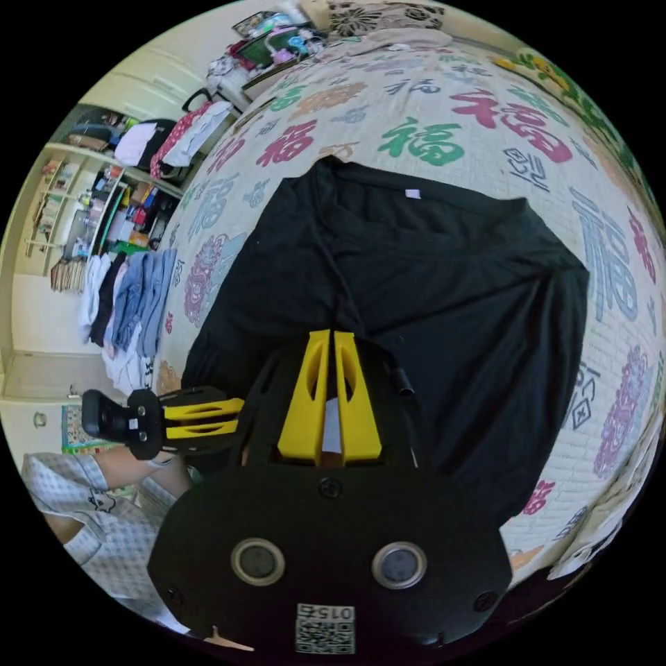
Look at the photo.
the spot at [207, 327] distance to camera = 0.252 metres
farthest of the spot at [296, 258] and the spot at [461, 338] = the spot at [296, 258]
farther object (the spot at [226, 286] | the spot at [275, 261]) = the spot at [226, 286]
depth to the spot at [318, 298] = 0.189 metres
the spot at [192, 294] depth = 0.308 metres
